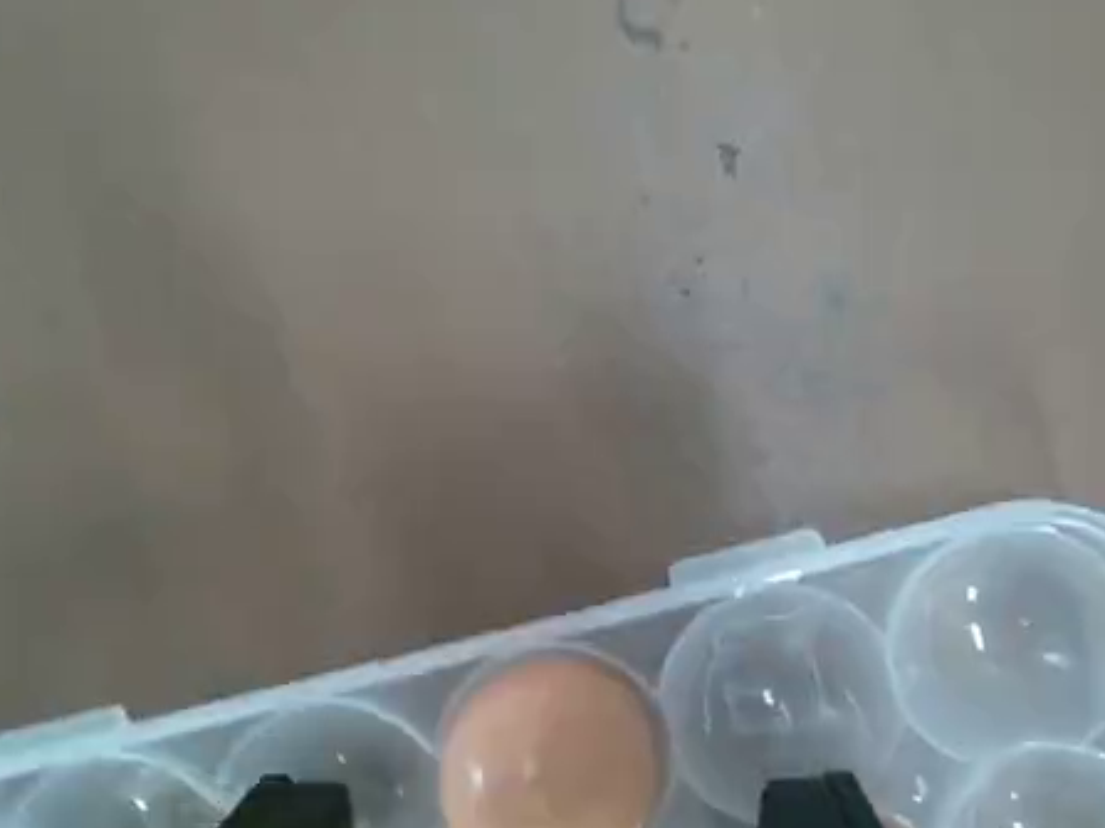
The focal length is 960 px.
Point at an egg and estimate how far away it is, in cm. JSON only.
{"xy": [552, 752], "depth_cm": 17.6}
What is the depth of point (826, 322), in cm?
21.4
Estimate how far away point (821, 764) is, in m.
0.202
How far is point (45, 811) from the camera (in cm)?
20.4
